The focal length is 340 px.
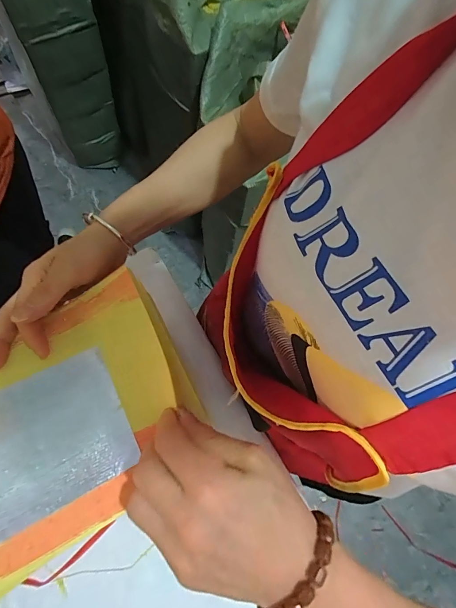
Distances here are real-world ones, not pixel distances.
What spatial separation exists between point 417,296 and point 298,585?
15.4 cm

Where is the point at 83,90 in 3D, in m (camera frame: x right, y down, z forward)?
(-0.550, -0.816, 1.172)

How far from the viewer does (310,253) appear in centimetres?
18.0

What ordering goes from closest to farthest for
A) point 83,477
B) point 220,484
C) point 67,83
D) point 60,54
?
point 220,484 → point 83,477 → point 60,54 → point 67,83

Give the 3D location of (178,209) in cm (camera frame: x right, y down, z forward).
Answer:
(-5.1, -9.7, 32.8)

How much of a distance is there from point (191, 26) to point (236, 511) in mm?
850

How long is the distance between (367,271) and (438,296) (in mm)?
30

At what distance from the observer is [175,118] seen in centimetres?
133.4

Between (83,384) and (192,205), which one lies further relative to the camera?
(192,205)

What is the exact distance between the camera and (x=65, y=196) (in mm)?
1537

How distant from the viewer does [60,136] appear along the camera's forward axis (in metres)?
1.552

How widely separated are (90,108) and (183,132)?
0.408 meters

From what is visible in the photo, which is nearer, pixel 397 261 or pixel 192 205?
pixel 397 261

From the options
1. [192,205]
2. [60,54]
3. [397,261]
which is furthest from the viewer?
[60,54]

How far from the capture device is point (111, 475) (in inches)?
9.61

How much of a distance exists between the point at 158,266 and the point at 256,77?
54.8 centimetres

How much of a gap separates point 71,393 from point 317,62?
0.275 m

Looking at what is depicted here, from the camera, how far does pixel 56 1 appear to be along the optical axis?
33.79 inches

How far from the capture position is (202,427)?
0.745 feet

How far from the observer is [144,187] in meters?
0.304

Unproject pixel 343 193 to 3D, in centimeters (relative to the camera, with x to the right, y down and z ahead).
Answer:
(5.7, -5.7, 17.0)

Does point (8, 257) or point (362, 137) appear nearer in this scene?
point (362, 137)

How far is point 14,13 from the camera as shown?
33.22 inches
